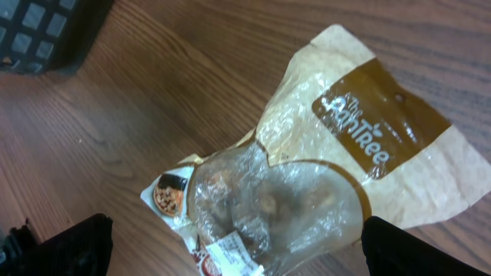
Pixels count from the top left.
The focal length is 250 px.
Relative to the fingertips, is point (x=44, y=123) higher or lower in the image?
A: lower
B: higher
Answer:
B
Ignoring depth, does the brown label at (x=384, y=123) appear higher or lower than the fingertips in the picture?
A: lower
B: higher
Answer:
B
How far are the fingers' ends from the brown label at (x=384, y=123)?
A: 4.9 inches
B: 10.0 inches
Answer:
A
